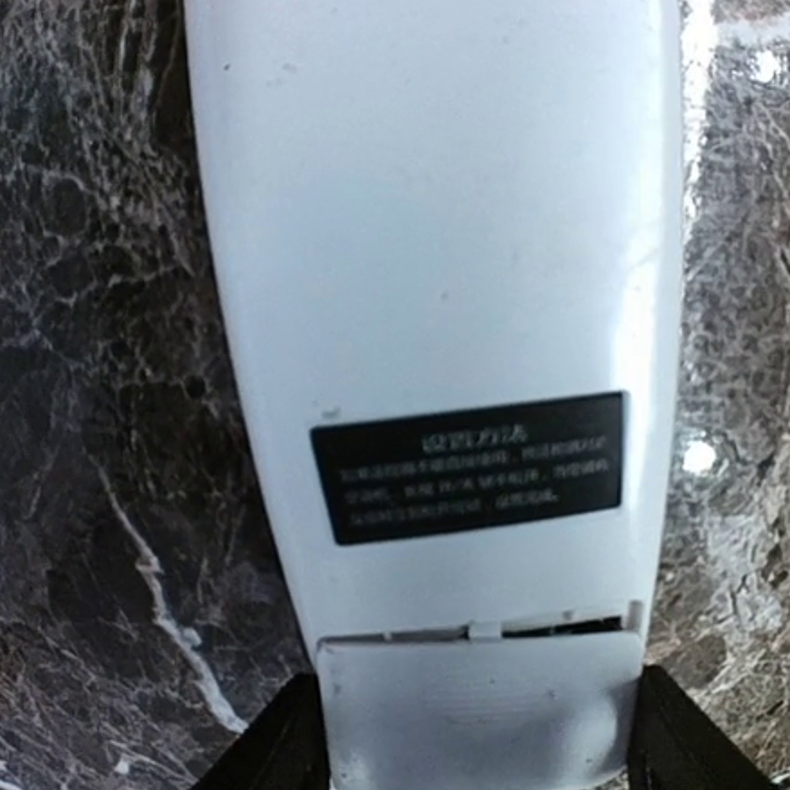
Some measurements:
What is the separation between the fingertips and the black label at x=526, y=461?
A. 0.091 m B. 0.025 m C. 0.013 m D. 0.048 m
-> D. 0.048 m
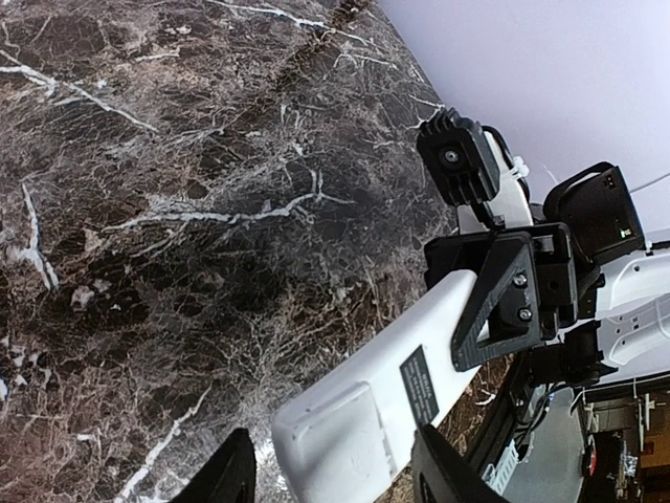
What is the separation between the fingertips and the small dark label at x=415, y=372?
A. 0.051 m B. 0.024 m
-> A. 0.051 m
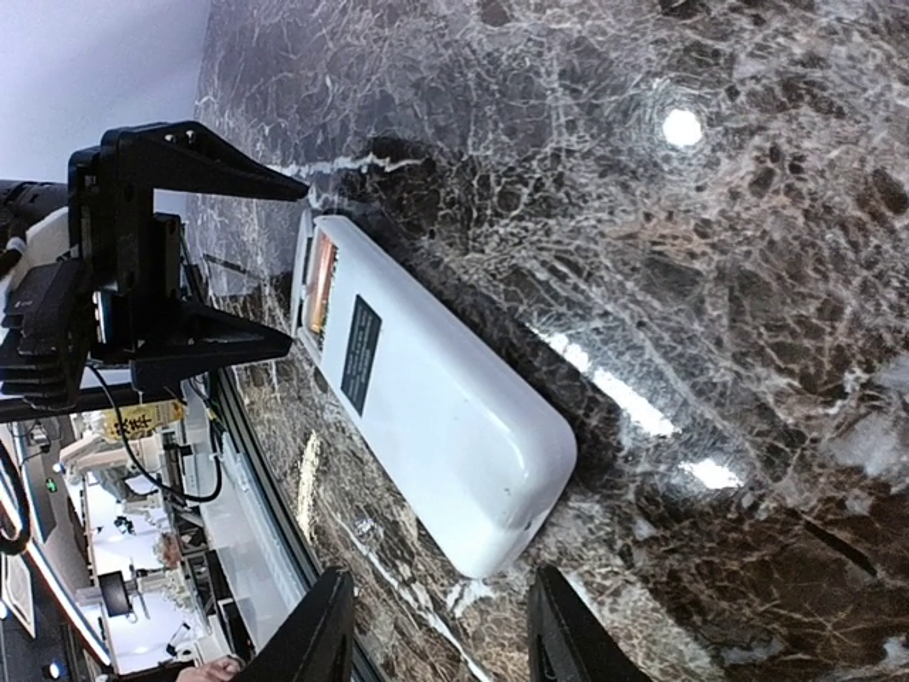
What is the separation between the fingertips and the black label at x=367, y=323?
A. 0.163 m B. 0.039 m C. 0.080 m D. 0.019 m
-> C. 0.080 m
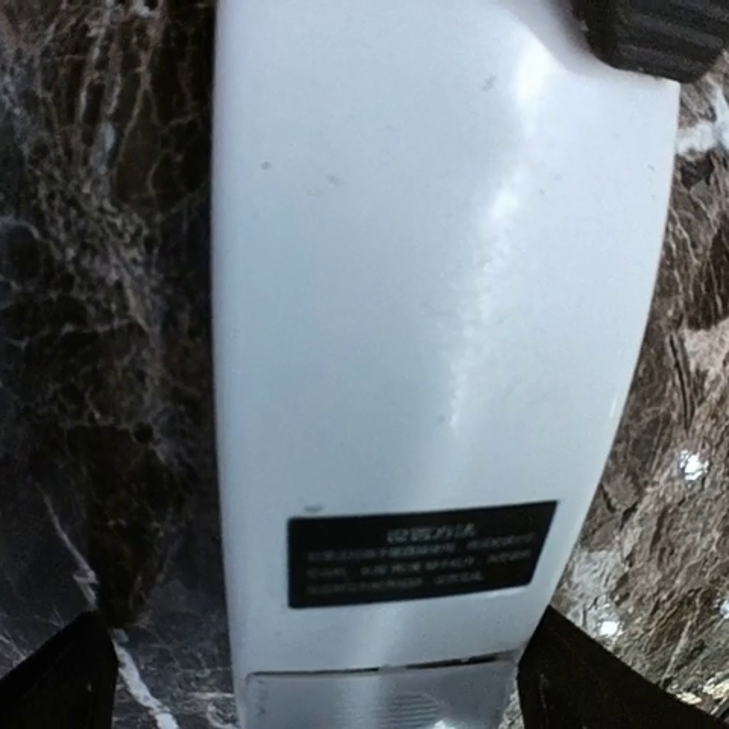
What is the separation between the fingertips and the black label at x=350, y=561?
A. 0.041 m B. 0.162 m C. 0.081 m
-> A. 0.041 m
